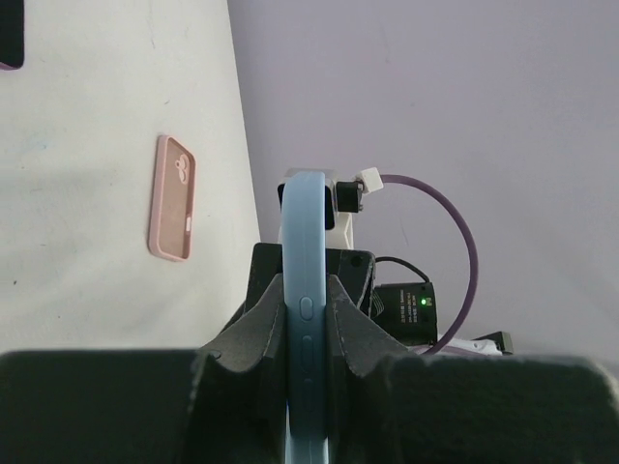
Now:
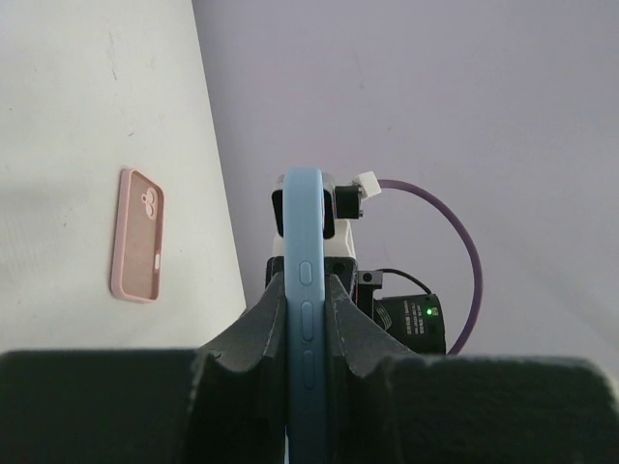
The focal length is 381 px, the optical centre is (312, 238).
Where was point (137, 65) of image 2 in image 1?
[173, 34]
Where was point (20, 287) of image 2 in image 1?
[76, 239]
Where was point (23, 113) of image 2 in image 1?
[77, 80]
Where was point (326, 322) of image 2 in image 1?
on the gripper
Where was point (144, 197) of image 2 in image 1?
[178, 163]
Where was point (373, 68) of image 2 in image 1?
[400, 42]
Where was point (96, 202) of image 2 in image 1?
[136, 165]
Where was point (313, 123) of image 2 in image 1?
[338, 96]
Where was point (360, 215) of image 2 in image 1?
moved
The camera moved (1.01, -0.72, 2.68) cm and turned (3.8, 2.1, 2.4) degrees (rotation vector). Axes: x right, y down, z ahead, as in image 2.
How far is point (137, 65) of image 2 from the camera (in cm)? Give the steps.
In image 1: (173, 34)
Lens distortion: small
With the camera's turn undone = (173, 34) rotated by (-3.8, -2.1, -2.4) degrees = (154, 69)
Disparity in x = 154 − 137 = 17 px
Pixels from centre = 154 − 312 = -158 px
Depth = (focal length × move right − pixels from centre × move ahead) ÷ disparity = (381 × 1.01 − (-158) × 2.68) ÷ 17 = (384.81 − (-423.44)) ÷ 17 = 808.25 ÷ 17 = 47.5 cm
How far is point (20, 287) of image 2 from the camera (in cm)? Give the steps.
In image 1: (76, 239)
Lens distortion: small
With the camera's turn undone = (76, 239) rotated by (-3.8, -2.1, -2.4) degrees = (56, 275)
Disparity in x = 56 − 20 = 36 px
Pixels from centre = 56 − 312 = -256 px
Depth = (focal length × move right − pixels from centre × move ahead) ÷ disparity = (381 × 1.01 − (-256) × 2.68) ÷ 36 = (384.81 − (-686.08)) ÷ 36 = 1070.89 ÷ 36 = 29.7 cm
